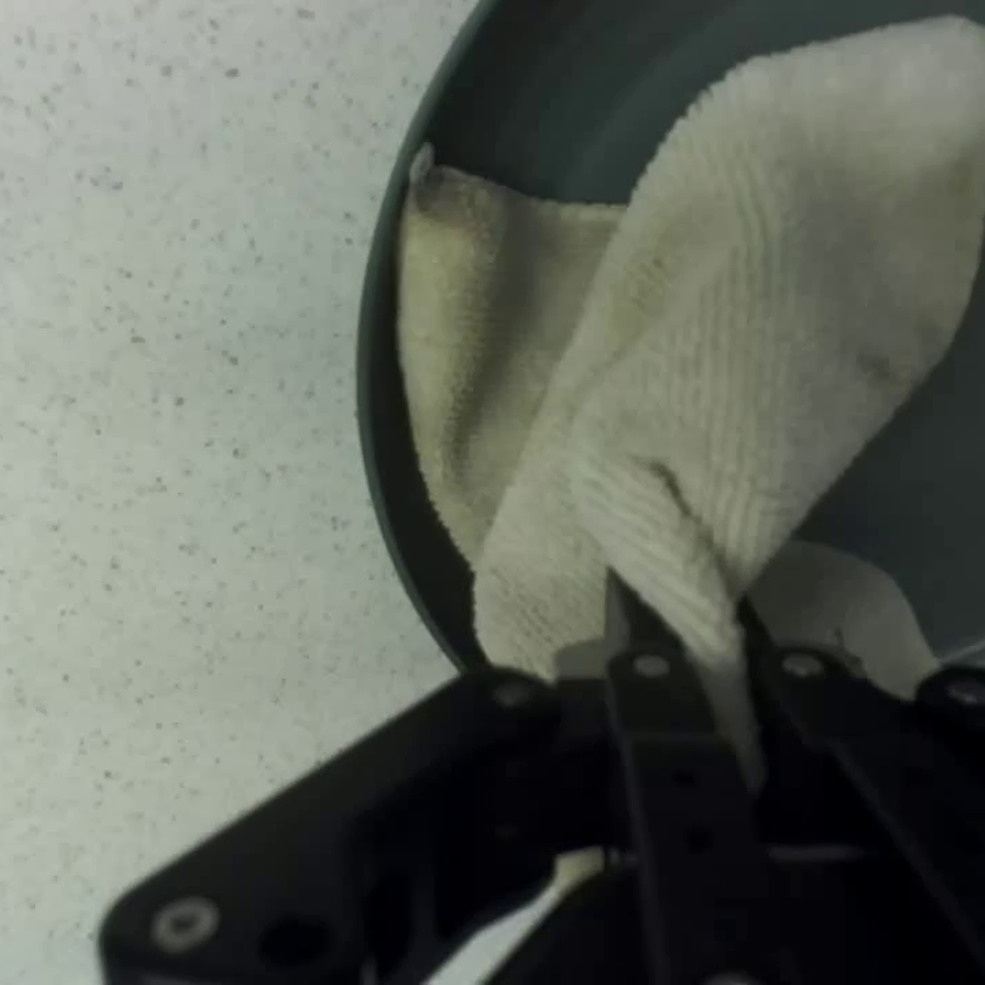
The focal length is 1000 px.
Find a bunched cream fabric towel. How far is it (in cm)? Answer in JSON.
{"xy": [762, 313], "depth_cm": 15.4}
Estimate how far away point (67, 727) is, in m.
0.28
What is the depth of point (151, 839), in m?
0.30
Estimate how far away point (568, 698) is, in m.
0.13
